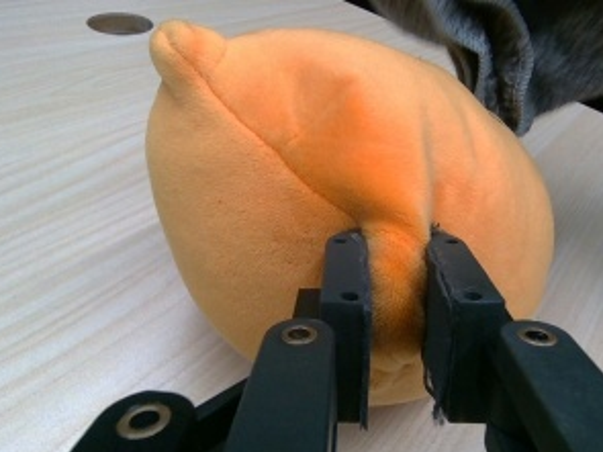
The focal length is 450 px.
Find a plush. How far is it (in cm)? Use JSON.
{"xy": [321, 138], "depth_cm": 9.7}
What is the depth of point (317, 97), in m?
0.098
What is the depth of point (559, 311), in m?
0.214
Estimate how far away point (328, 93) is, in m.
0.097
